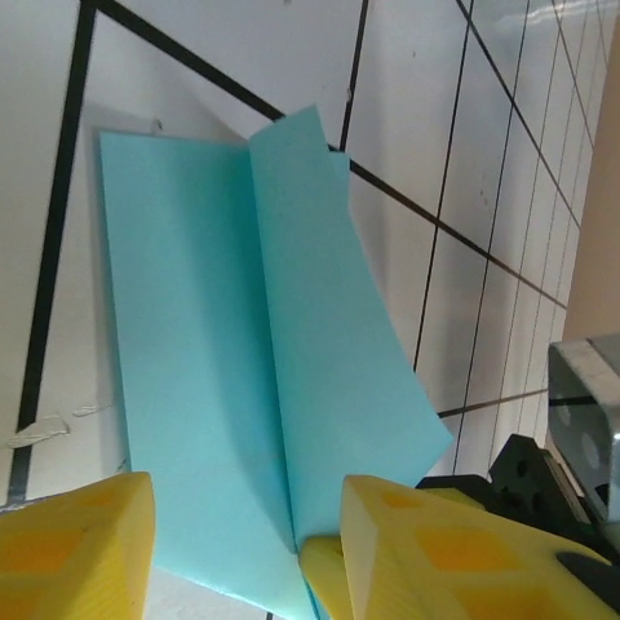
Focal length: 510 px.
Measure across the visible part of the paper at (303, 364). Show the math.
True span: about 6.8 cm
Edge pixels: (123, 386), (402, 353)
Span in pixels = sqrt((402 - 123)^2 + (386 - 353)^2) = 281 px
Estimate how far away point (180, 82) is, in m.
0.115
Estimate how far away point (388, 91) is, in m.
0.192
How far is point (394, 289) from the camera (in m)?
0.220
